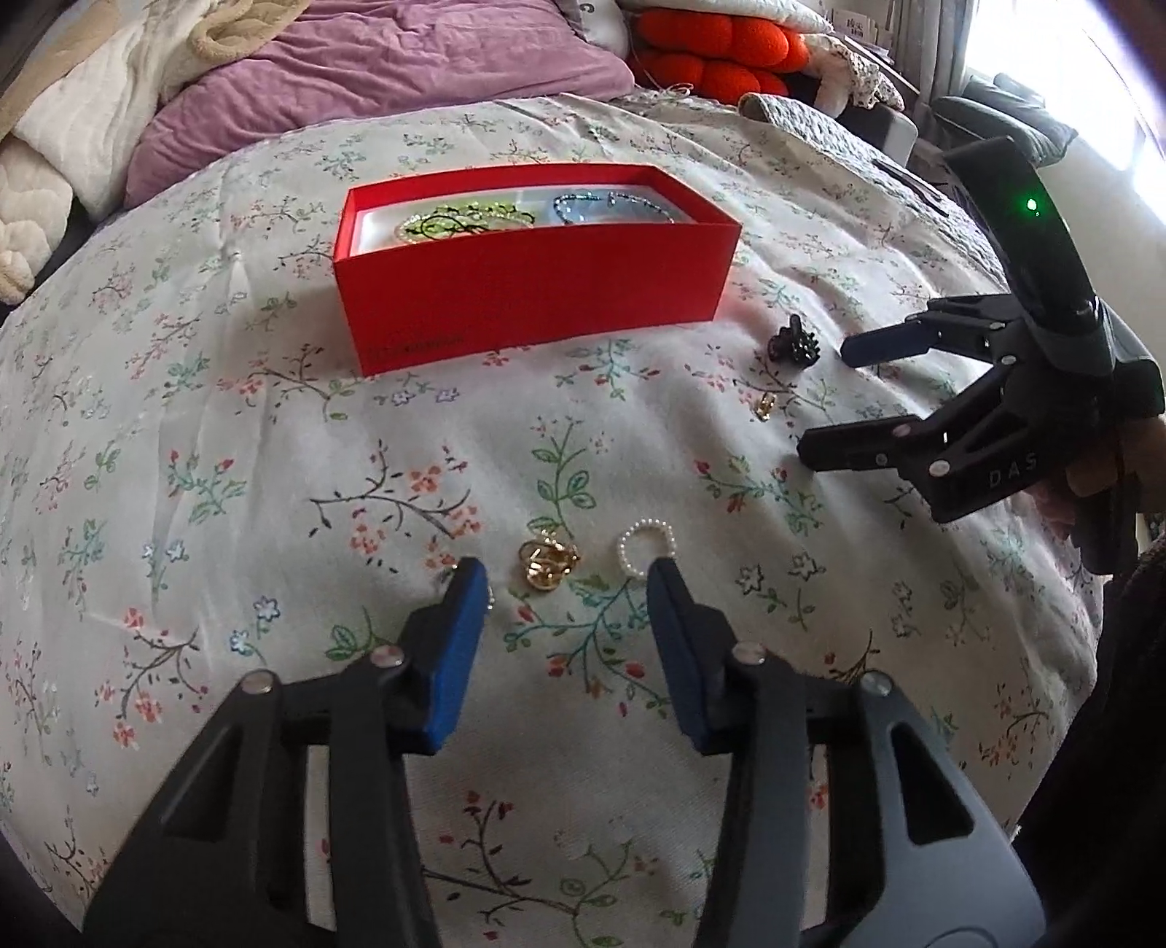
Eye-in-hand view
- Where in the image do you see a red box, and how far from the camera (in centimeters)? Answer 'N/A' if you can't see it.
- <531, 299>, 17.7 centimetres
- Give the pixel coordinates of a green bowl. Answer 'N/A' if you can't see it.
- N/A
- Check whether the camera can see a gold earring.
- Yep
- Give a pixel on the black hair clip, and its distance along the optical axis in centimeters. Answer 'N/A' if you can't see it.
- <793, 342>, 18.5 centimetres
